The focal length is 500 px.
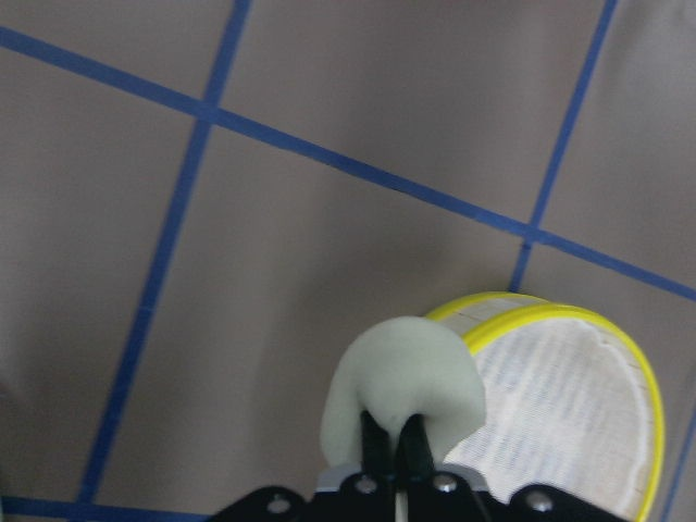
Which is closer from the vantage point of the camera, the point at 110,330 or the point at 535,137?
the point at 110,330

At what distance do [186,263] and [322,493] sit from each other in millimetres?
196

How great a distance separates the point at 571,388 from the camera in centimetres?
35.3

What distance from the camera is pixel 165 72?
0.271m

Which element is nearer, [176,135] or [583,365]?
[176,135]

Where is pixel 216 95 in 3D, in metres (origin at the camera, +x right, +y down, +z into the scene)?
(-0.076, -0.093, 0.282)

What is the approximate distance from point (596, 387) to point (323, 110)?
26.4 cm

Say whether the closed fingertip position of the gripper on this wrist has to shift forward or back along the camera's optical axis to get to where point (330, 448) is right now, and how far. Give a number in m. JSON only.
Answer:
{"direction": "forward", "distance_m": 0.019}

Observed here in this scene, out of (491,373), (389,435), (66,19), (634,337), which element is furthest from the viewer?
(634,337)

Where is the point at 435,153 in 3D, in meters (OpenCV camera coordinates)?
(0.055, -0.071, 0.337)

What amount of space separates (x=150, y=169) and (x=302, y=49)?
0.112m

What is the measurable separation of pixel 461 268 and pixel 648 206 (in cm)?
18.5

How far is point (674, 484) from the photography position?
1.529 ft

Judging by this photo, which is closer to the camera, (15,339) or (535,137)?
(15,339)

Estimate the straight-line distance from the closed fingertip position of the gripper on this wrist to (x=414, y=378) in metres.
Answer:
0.022

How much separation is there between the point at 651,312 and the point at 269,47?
1.230ft

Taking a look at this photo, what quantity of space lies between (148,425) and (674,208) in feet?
1.433

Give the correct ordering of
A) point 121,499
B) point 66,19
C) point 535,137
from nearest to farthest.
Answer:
point 66,19
point 121,499
point 535,137

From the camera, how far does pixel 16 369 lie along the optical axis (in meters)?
0.260

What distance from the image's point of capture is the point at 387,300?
33.5 cm

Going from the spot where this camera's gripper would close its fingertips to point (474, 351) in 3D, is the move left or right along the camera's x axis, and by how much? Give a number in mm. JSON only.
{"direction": "right", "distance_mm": 56}

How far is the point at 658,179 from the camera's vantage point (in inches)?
16.34

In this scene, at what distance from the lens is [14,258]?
25.4cm

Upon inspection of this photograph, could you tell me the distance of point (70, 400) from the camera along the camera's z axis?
270 mm

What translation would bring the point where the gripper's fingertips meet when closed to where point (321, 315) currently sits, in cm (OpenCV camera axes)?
(-3.2, -2.3, 15.9)

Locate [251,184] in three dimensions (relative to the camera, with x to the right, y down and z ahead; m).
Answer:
(-0.059, -0.044, 0.294)

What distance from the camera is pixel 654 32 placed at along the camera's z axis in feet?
1.300
